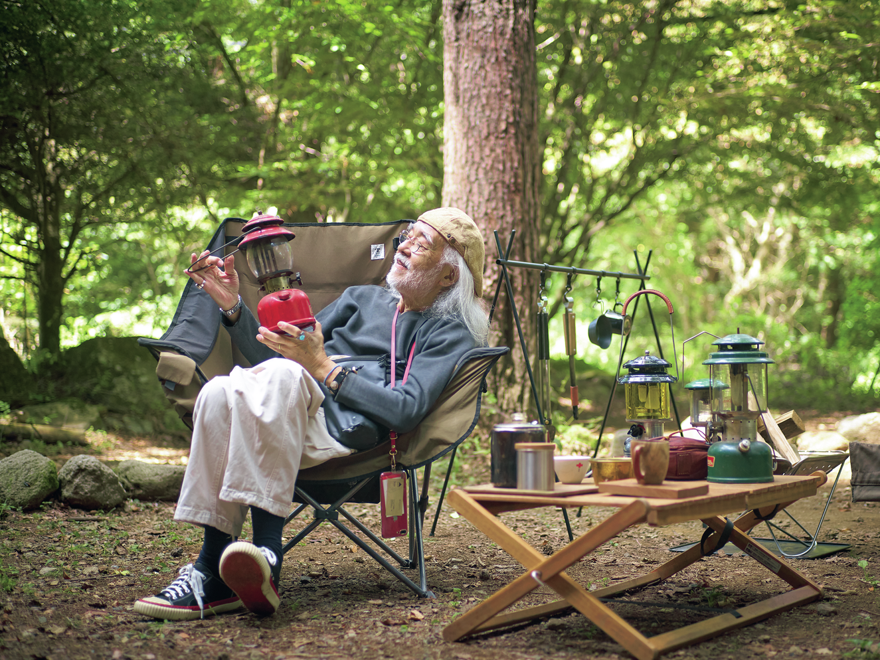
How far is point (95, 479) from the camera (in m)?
3.387
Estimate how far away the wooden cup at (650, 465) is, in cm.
169.9
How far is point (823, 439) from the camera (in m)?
4.504
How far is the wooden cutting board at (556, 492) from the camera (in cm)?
175.8
